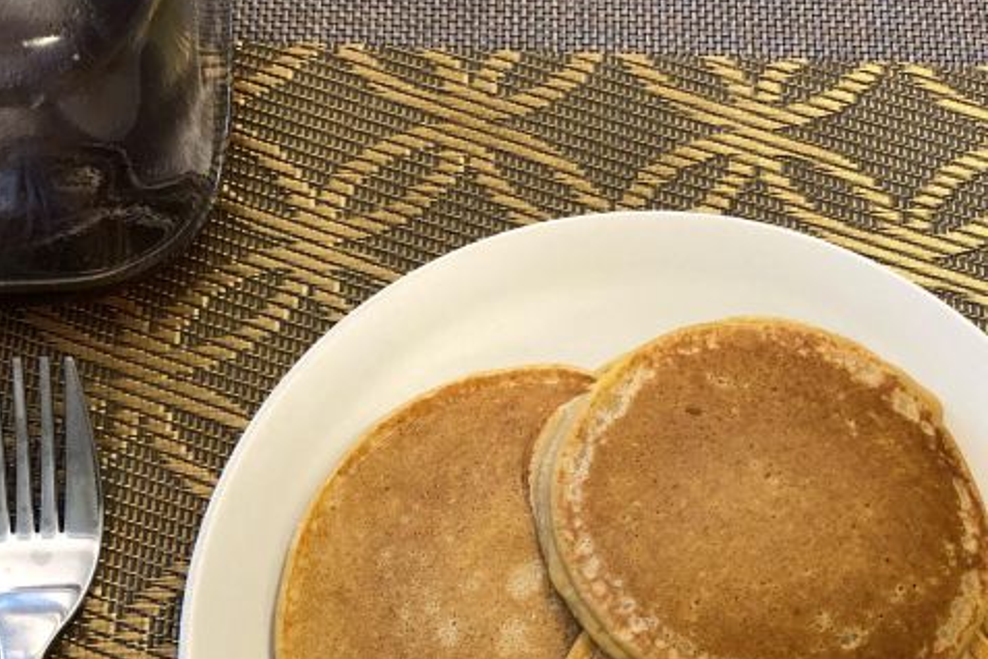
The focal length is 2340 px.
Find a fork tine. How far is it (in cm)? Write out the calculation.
Pixel: (79, 459)
Endpoints: (71, 357), (85, 533)
Size in the image = √((85 − 71)² + (533 − 357)²) = 177 px
Real size ≈ 4.1 cm
Distance = focal length × real size / size in the image = 2340 × 4.1 / 177 = 54.2 cm
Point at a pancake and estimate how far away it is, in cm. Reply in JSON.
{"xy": [429, 612], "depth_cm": 51.0}
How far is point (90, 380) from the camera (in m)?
0.563
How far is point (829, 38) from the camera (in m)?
0.607
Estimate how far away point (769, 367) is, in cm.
51.2
